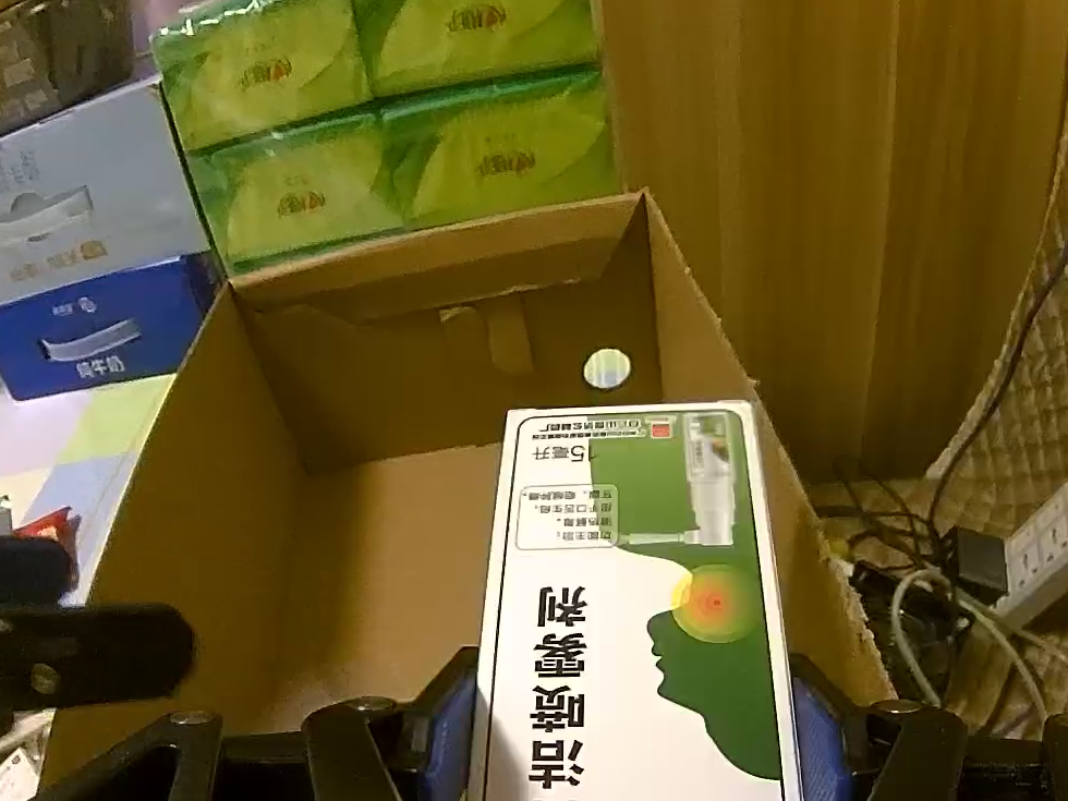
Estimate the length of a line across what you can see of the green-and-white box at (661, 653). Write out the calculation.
Real span ~ 5.0 cm
Endpoints: (480, 645), (787, 659)
Span in pixels = sqrt((787 - 480)**2 + (659 - 645)**2) = 307 px
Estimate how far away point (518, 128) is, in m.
0.435
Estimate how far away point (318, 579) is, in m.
0.382
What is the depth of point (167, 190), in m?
0.450
